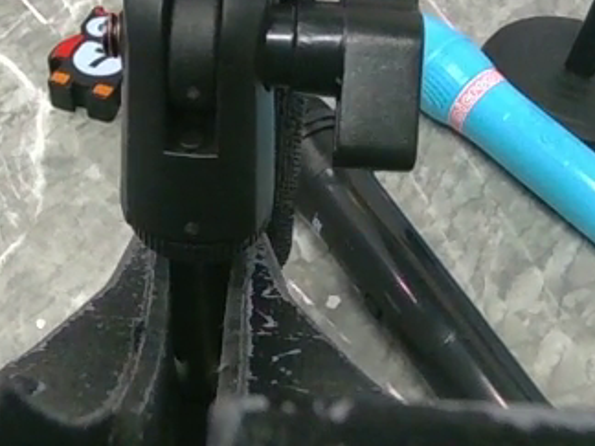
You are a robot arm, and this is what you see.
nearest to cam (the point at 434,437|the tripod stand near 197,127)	the point at 434,437
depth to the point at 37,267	358 mm
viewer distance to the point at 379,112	89 mm
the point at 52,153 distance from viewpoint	399 mm
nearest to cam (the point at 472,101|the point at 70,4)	the point at 472,101
